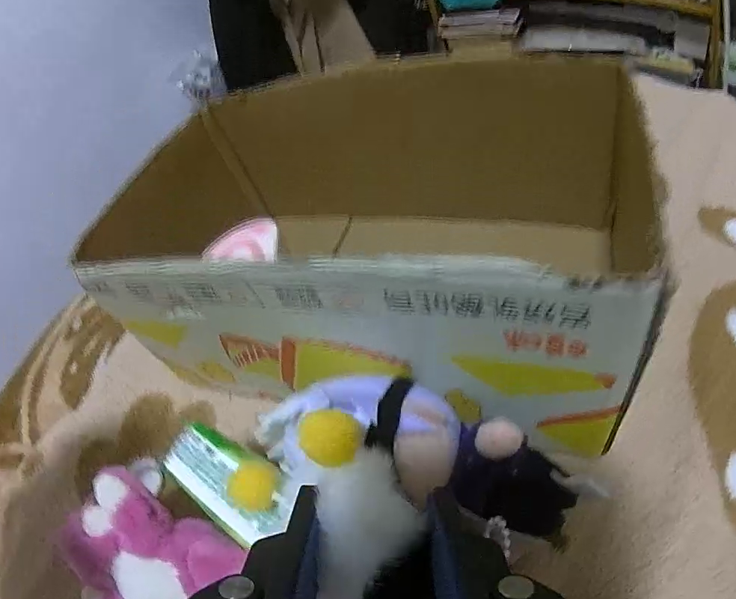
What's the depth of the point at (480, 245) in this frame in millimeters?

roughly 266 mm

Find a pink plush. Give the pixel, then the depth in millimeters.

(137, 545), 149 mm

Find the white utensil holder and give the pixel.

no white utensil holder in view

